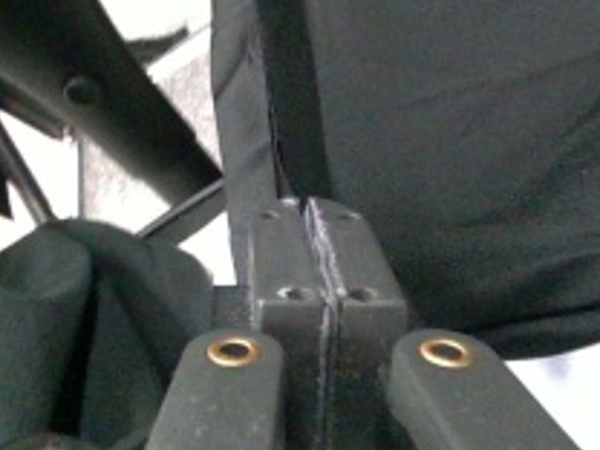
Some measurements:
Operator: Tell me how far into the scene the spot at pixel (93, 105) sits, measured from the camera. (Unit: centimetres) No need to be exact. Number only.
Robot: 39
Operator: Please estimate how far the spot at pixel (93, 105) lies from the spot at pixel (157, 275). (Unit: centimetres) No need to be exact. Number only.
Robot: 14
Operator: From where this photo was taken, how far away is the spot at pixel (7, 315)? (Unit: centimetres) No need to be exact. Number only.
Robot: 23
